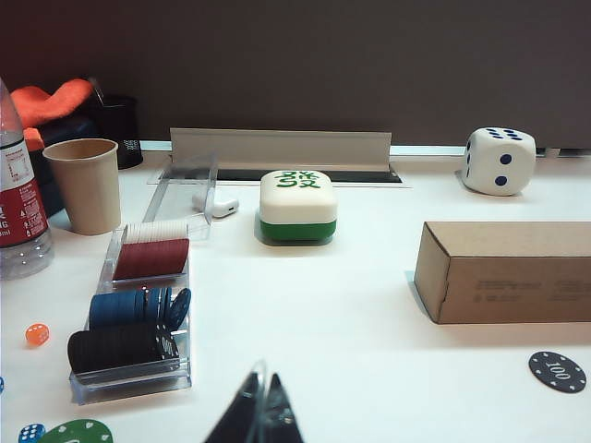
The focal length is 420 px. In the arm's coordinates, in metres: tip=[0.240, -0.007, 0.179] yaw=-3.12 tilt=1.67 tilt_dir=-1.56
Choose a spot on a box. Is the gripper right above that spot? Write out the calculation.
Box: at (483, 271)
Spot straight below the gripper: below the image
Gap right in the image ≈ 0.152 m
Gap up in the image ≈ 0.224 m
Image right, in the arm's axes = (cos(yaw), sin(yaw)) = (cos(-3.12), sin(-3.12)) = (-1.000, -0.022)
Image up, in the arm's axes = (-sin(yaw), cos(yaw)) = (0.022, -1.000)
Move = gap right × image right + gap up × image up = 0.152 × (-1.000, -0.022) + 0.224 × (0.022, -1.000) = (-0.147, -0.227) m
Target = tip + move = (0.240, -0.007) + (-0.147, -0.227) = (0.093, -0.234) m
Length of the move = √((-0.147)² + (-0.227)²) = 0.270 m
Lined up (within 0.02 m)? 0.270 ≥ 0.02, so no
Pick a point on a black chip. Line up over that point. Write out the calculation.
Black chip: at (557, 371)
Spot straight below the gripper: below the image
Gap right in the image ≈ 0.196 m
Gap up in the image ≈ 0.173 m
Image right, in the arm's axes = (cos(yaw), sin(yaw)) = (cos(-3.12), sin(-3.12)) = (-1.000, -0.022)
Image up, in the arm's axes = (-sin(yaw), cos(yaw)) = (0.022, -1.000)
Move = gap right × image right + gap up × image up = 0.196 × (-1.000, -0.022) + 0.173 × (0.022, -1.000) = (-0.192, -0.177) m
Target = tip + move = (0.240, -0.007) + (-0.192, -0.177) = (0.048, -0.184) m
Length of the move = √((-0.192)² + (-0.177)²) = 0.261 m
Lined up to begin with (within 0.02 m)? 0.261 ≥ 0.02, so no
